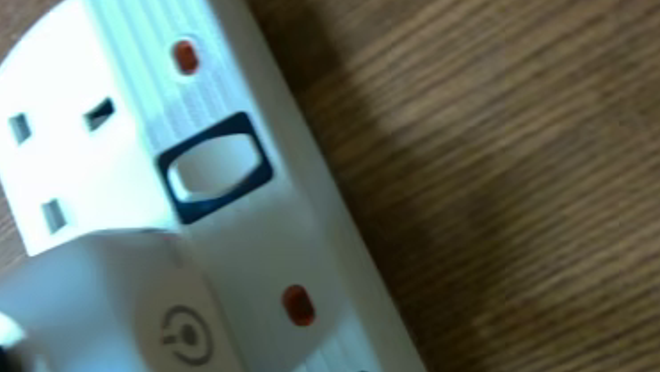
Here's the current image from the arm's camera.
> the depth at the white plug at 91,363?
Approximately 7.9 centimeters.
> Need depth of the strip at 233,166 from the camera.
Approximately 11.4 centimeters.
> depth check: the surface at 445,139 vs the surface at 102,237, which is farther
The surface at 445,139.
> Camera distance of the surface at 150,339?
Approximately 8.1 centimeters.
